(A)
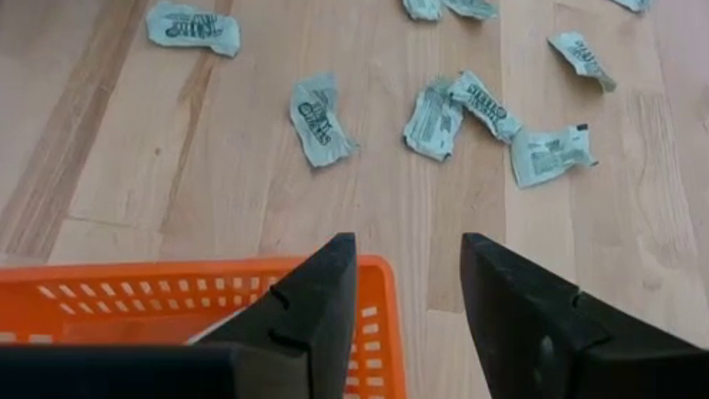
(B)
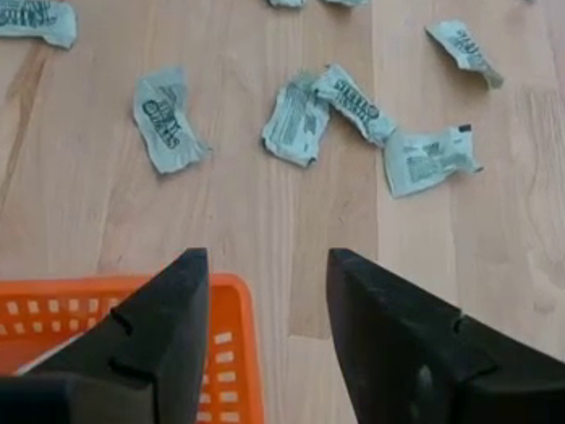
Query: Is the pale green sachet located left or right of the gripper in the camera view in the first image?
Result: right
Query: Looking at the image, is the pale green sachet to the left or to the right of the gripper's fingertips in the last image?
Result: right
